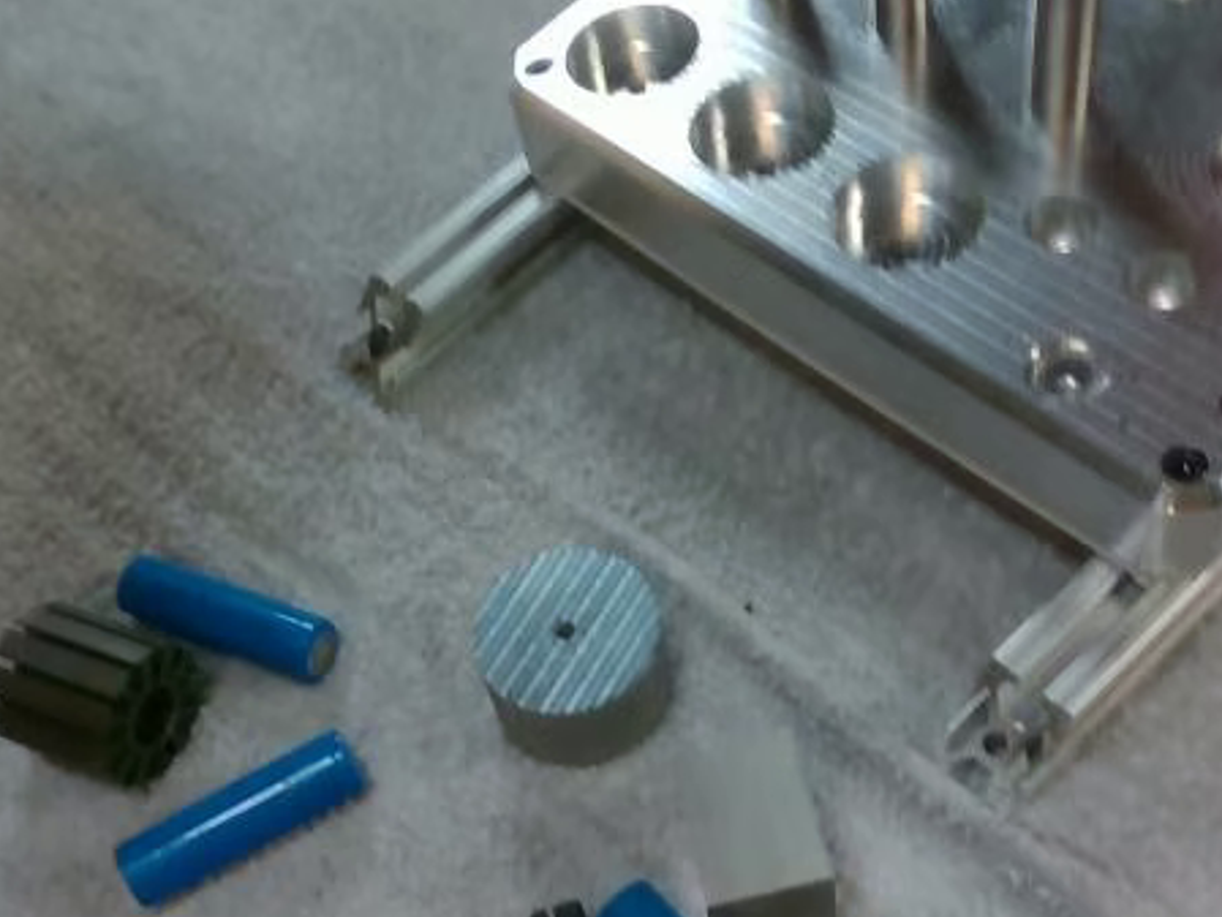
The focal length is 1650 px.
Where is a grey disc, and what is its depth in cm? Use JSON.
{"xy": [567, 635], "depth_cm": 42.4}
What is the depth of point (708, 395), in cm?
49.1
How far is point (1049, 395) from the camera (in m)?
0.400
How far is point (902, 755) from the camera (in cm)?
42.1
